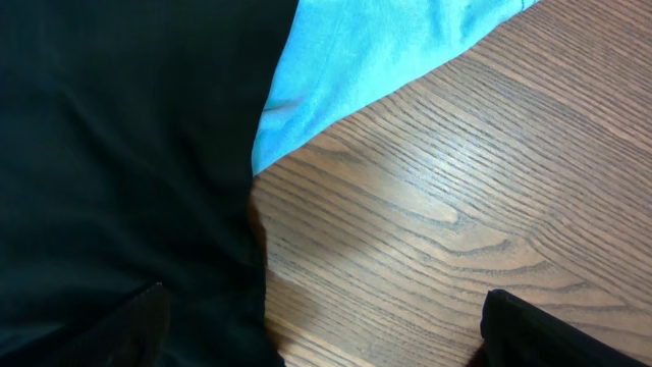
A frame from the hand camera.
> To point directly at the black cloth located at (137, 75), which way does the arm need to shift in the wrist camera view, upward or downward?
Up
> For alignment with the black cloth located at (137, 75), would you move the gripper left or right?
Left
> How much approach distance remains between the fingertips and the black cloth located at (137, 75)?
12.9 cm
